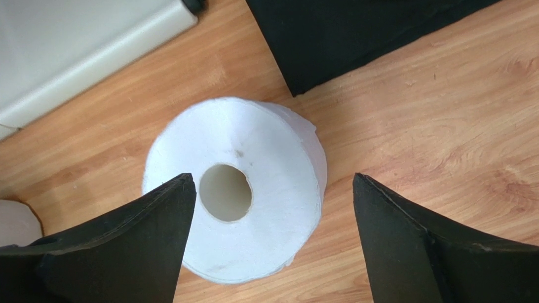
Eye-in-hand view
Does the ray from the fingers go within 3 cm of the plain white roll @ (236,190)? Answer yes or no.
no
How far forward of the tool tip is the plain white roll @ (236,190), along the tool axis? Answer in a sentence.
It's 2.4 cm.
